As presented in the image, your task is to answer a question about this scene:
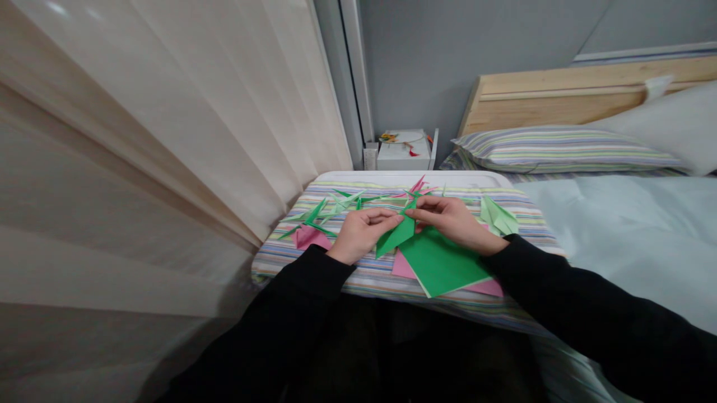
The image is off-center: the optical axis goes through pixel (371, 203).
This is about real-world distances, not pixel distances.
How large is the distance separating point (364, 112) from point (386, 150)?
0.814ft

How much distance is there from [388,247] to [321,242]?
0.404ft

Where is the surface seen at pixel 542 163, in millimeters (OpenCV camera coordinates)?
(672, -208, 700)

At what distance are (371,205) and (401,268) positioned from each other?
6.78 inches

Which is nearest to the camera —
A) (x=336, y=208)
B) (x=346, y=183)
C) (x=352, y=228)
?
(x=352, y=228)

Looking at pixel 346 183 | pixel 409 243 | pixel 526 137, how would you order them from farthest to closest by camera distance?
pixel 526 137 → pixel 346 183 → pixel 409 243

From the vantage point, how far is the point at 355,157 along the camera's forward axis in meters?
0.906

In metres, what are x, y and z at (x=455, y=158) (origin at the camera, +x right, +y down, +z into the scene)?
(0.528, -0.383, 1.129)

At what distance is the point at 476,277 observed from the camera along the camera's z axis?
0.809 feet

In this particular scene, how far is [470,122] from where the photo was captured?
0.972 m

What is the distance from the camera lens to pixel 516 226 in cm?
30.5

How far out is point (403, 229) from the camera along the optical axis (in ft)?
0.871

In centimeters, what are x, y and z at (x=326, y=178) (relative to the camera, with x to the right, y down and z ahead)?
(-12.5, -8.9, 48.3)

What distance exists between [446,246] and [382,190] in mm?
208

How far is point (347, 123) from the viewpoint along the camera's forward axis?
0.757 meters

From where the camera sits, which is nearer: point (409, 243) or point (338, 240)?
point (338, 240)

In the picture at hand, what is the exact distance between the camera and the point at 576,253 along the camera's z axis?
0.384 m

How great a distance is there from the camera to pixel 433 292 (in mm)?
234

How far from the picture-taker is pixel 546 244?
0.283 metres

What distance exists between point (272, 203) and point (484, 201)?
43.7 cm

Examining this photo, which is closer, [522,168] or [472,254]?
[472,254]

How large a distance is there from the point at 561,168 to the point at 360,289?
3.142ft

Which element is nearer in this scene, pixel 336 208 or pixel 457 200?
pixel 457 200
